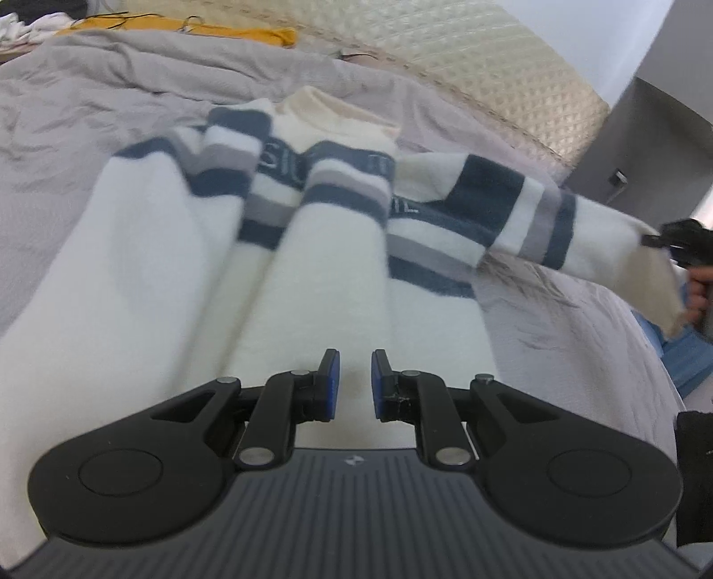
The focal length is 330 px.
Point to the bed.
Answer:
(88, 102)

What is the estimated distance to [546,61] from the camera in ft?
2.75

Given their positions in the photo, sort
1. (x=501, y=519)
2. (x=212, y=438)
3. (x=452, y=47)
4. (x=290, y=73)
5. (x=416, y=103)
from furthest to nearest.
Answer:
(x=452, y=47), (x=416, y=103), (x=290, y=73), (x=212, y=438), (x=501, y=519)

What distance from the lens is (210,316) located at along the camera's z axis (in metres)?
0.21

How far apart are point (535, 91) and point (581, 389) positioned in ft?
3.40

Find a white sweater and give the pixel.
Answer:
[311,275]

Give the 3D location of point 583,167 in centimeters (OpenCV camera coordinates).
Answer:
(99.2, -49.7, 115.6)

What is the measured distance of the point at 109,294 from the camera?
0.570 feet

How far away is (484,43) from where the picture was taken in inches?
31.54

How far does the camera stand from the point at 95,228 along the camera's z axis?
0.20 m

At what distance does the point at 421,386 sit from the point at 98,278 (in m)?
0.21

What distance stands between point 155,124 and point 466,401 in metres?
0.46

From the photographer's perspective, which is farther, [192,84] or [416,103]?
[416,103]

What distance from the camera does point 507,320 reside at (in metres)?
0.37

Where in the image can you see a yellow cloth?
(200, 30)

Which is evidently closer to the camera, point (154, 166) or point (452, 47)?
point (154, 166)

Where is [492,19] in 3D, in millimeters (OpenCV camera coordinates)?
(424, -826, 746)

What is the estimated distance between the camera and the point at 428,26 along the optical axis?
2.506 feet

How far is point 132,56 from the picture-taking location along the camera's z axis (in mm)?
388

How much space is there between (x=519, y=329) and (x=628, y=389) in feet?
1.01

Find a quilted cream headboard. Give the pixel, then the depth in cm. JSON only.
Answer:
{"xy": [490, 66], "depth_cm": 85.3}
